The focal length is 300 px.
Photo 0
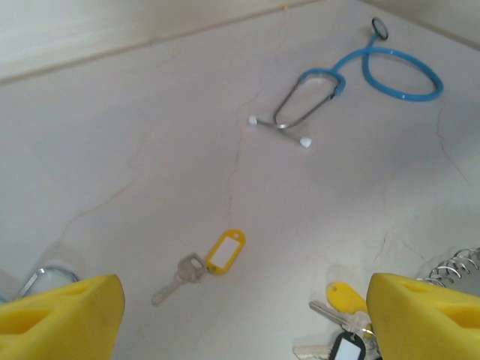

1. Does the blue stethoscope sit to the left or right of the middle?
right
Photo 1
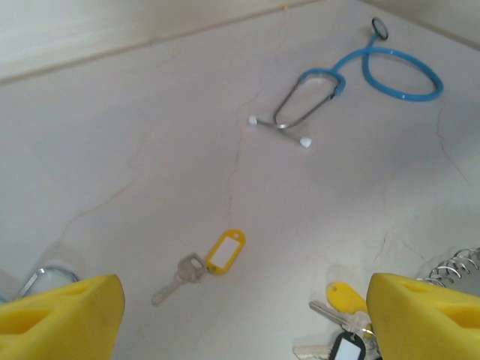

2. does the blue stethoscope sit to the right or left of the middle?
right
